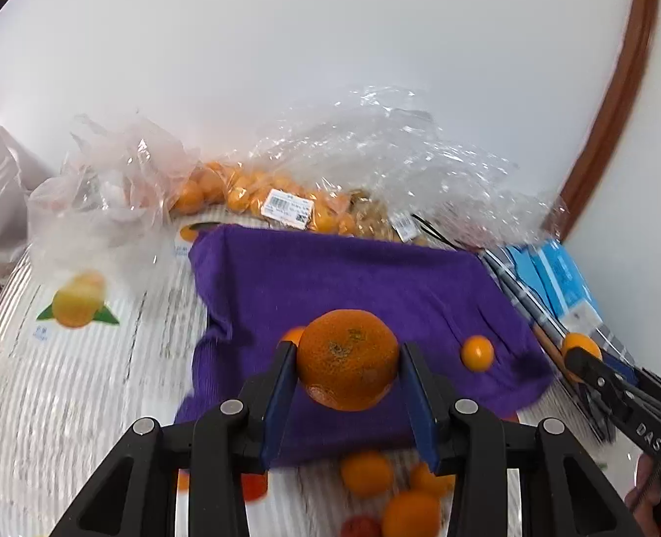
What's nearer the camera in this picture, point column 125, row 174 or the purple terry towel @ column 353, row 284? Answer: point column 125, row 174
